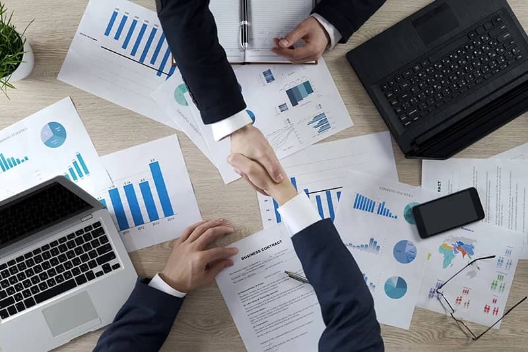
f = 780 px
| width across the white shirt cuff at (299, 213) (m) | 0.06 |
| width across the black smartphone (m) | 0.06 |
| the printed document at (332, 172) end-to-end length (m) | 0.28 |
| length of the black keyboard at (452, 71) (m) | 0.27 |
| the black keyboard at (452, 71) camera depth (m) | 1.49 |
